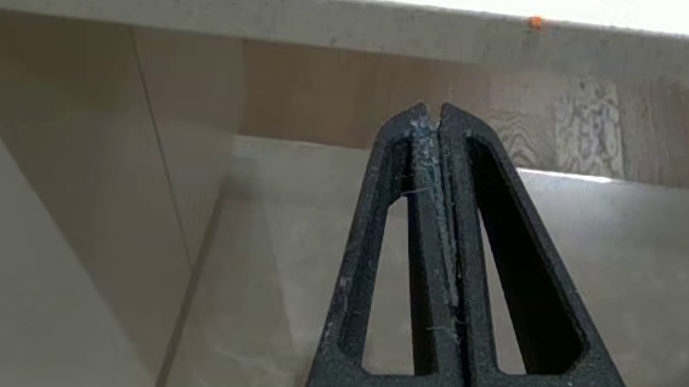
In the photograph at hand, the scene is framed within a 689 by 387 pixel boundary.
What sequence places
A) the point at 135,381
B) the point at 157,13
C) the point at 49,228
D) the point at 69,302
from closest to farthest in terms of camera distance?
the point at 157,13 < the point at 49,228 < the point at 69,302 < the point at 135,381

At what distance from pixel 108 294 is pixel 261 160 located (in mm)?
646

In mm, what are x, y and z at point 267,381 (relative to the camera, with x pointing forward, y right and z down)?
(1204, -115, 281)

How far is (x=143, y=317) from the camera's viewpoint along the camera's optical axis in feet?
3.287

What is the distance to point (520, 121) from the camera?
1548 millimetres

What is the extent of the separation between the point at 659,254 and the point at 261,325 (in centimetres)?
68.4

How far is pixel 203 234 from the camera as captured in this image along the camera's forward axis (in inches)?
49.17

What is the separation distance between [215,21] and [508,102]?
3.964 ft

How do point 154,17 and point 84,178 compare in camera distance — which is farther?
point 84,178

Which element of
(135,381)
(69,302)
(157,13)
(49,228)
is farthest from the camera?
(135,381)

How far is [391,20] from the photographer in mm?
425

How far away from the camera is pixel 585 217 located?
140.2cm

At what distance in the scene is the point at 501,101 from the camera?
1.581 m

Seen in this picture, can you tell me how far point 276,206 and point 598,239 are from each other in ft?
1.848

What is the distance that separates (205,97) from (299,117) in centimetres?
42.1

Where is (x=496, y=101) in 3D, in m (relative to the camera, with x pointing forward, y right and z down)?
(1.581, 0.303, -0.185)

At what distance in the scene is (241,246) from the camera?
135.6 centimetres

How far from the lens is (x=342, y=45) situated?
44.5cm

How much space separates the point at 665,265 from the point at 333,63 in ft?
2.468

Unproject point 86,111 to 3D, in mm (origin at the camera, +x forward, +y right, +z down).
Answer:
(723, -232, -75)

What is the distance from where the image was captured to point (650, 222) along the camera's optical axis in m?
1.396

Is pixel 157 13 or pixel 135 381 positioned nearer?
pixel 157 13

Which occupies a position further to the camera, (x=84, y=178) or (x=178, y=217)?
(x=178, y=217)
